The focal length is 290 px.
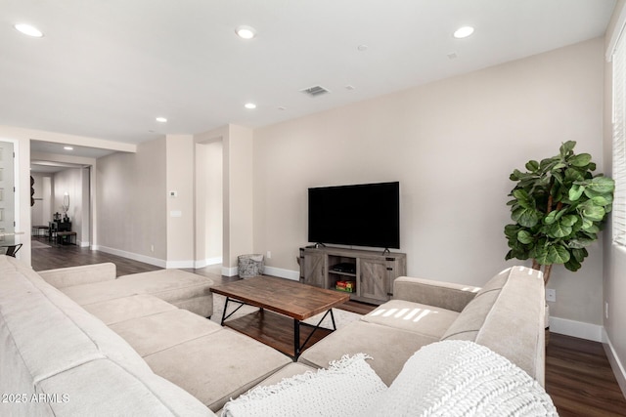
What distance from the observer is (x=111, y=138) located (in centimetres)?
613

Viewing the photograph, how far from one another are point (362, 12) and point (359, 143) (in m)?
2.01

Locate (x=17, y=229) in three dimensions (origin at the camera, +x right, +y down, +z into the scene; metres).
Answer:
(-5.19, 0.38, 5.17)

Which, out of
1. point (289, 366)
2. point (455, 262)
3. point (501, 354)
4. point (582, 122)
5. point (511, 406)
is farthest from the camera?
point (455, 262)

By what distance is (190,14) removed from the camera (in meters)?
2.21

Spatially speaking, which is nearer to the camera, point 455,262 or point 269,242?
point 455,262

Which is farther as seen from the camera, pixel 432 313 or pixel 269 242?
pixel 269 242

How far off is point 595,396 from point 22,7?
4.72m

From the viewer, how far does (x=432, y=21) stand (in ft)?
7.66

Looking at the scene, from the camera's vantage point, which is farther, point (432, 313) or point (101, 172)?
point (101, 172)

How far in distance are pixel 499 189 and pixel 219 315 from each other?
326cm

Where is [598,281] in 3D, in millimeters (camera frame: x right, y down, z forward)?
(2516, 647, 2600)

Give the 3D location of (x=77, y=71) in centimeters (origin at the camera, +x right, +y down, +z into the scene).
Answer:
(-248, -145, 311)

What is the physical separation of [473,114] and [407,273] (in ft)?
6.50

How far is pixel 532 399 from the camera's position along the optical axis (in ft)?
1.94

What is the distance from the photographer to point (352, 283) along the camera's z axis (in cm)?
392

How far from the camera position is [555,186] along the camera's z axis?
2379 mm

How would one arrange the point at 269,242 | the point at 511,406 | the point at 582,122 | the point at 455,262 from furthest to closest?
the point at 269,242, the point at 455,262, the point at 582,122, the point at 511,406

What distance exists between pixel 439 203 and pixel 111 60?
375cm

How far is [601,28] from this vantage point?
2.46 metres

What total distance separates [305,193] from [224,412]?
13.3 ft

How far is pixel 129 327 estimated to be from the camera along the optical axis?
1790 millimetres

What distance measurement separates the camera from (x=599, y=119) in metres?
2.60
